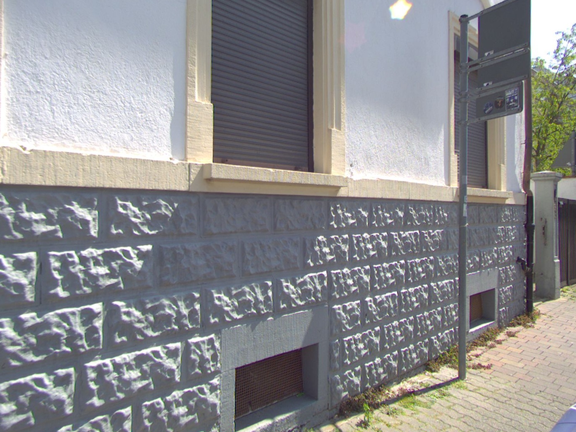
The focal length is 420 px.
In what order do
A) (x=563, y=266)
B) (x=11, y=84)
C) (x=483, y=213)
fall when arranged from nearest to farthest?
1. (x=11, y=84)
2. (x=483, y=213)
3. (x=563, y=266)

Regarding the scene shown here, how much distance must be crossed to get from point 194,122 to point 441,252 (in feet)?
9.12

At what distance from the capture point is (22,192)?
1.54 m

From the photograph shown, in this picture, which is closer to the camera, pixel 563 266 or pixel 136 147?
pixel 136 147

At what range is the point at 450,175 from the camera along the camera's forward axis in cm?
425

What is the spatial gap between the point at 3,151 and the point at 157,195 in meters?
0.66

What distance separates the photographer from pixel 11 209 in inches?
59.6

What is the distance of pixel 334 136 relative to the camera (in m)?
2.96

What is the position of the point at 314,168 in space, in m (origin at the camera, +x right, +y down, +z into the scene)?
(0.18, -0.33, 2.97)

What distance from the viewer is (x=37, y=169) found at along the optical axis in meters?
1.57

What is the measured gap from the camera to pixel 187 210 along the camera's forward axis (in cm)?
206

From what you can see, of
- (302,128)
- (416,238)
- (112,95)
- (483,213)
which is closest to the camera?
(112,95)

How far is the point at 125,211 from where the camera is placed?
1.82 metres

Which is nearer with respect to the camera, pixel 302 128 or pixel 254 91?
pixel 254 91

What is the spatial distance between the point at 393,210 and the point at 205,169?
1.85 metres

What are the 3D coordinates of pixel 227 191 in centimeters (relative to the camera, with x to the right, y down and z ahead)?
(-34, -13, 226)

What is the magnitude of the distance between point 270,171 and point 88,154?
1037 millimetres

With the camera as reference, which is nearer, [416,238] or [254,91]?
[254,91]

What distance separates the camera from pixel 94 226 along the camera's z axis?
1715 millimetres

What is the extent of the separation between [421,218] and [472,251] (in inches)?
42.2

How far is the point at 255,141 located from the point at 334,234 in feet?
2.75

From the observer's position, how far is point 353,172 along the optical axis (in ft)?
10.4

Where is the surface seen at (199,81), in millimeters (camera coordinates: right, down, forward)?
(-468, -683, 2134)
